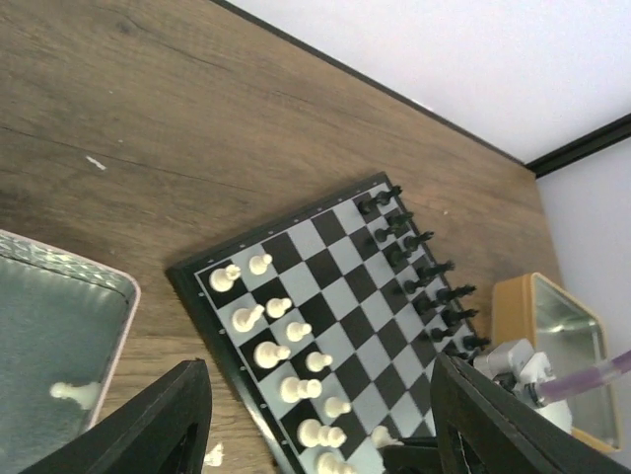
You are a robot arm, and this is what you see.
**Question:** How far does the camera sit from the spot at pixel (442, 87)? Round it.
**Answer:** The depth is 61 centimeters.

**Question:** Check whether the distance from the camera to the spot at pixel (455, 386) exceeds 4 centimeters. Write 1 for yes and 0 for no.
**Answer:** 1

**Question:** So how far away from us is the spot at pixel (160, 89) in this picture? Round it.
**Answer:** Approximately 35 centimeters.

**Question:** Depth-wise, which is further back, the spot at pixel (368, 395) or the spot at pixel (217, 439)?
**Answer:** The spot at pixel (368, 395) is deeper.

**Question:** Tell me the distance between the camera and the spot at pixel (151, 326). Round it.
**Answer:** The depth is 28 centimeters.

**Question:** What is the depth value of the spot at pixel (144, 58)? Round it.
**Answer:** It's 35 centimeters away.

